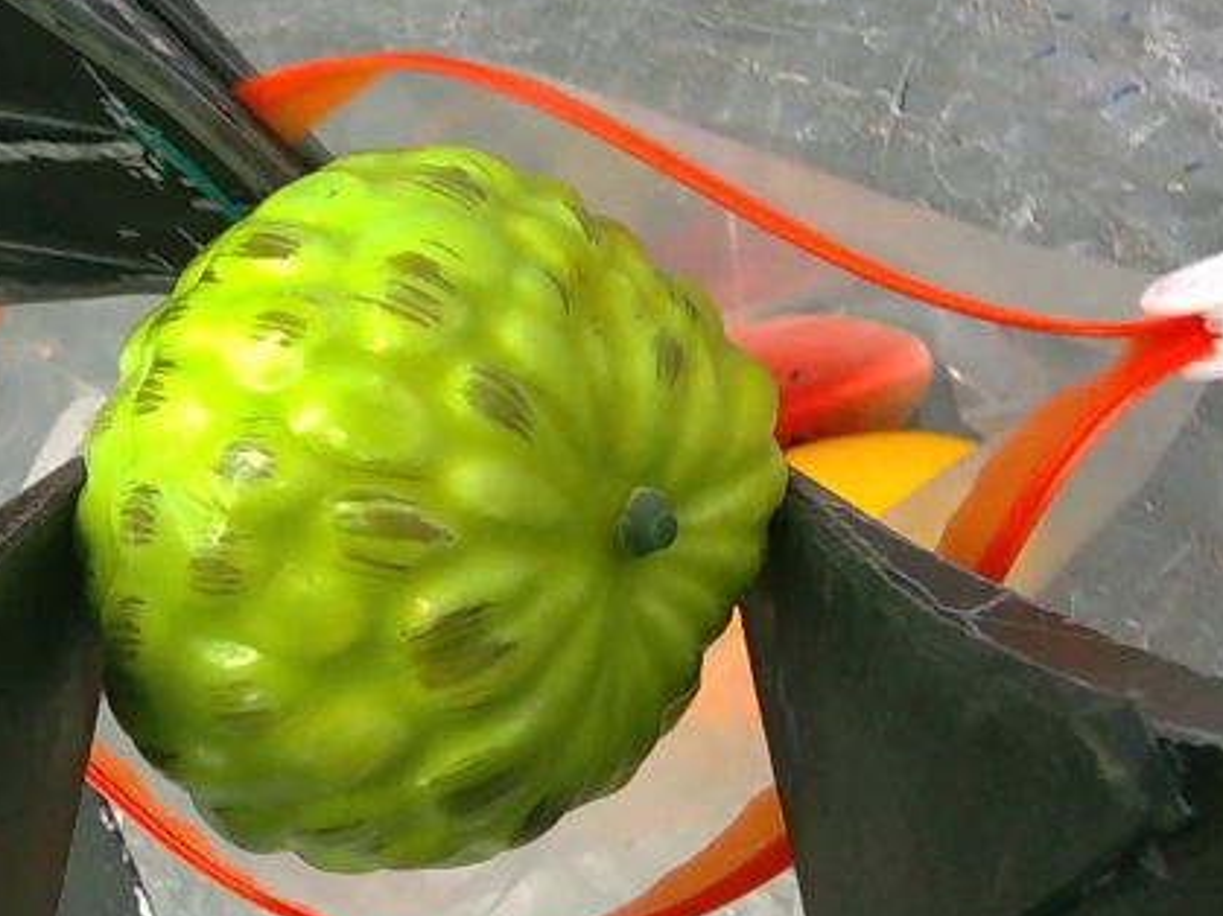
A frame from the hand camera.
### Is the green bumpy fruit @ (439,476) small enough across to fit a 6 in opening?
yes

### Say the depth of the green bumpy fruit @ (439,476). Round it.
0.10 m

